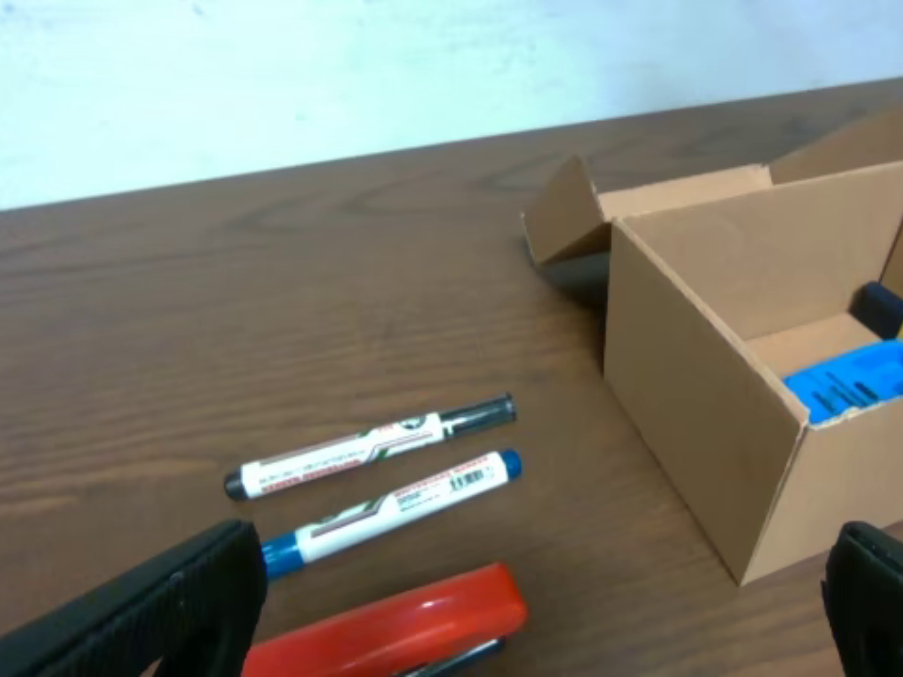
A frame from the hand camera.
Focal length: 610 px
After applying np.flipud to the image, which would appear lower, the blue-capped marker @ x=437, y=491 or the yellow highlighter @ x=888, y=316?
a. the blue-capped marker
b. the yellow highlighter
b
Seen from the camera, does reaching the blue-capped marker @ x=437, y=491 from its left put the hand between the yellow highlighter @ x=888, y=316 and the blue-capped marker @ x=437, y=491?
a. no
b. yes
a
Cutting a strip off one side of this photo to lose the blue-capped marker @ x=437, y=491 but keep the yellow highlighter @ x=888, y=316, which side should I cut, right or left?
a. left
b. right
a
